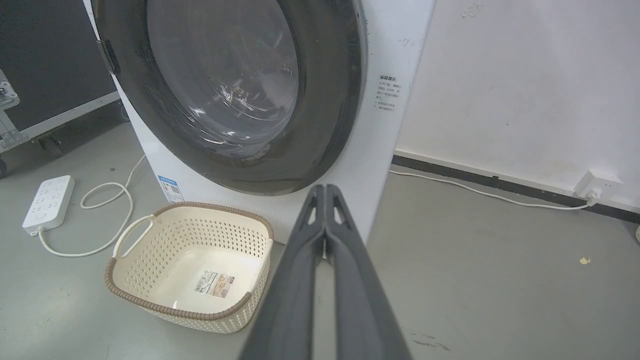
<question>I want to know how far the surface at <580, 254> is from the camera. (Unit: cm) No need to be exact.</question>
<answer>around 69 centimeters</answer>
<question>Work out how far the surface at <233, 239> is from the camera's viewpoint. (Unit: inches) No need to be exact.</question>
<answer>around 25 inches</answer>
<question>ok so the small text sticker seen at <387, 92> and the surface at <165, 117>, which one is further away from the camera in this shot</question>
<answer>the surface at <165, 117></answer>
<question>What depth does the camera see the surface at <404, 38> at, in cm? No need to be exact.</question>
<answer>around 29 centimeters</answer>
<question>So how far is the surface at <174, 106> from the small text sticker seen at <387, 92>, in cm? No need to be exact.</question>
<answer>around 41 centimeters</answer>
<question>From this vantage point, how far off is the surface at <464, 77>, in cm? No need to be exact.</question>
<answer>around 74 centimeters</answer>
